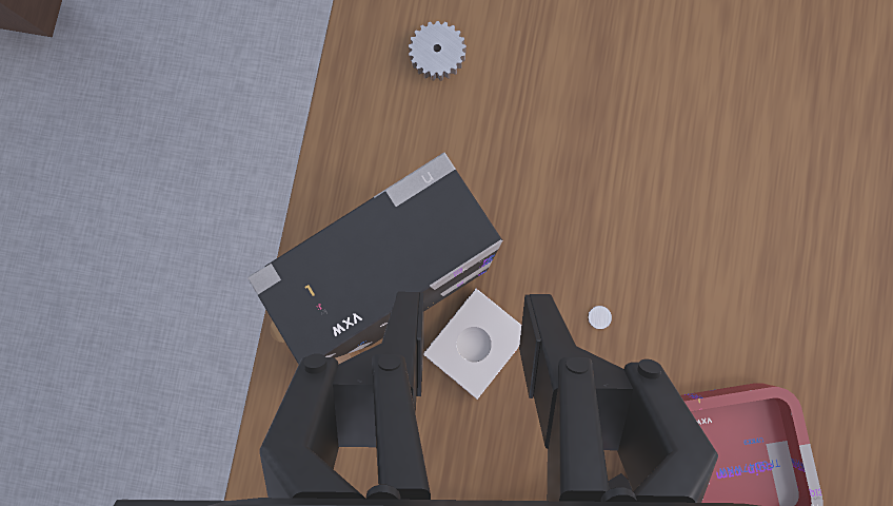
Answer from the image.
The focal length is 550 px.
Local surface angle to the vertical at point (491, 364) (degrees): 89
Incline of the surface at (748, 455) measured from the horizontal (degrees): 0
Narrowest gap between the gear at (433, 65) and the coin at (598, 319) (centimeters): 22.2
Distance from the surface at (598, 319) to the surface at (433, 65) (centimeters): 24.4
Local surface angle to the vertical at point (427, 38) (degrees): 90
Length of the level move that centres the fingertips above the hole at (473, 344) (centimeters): 2.3
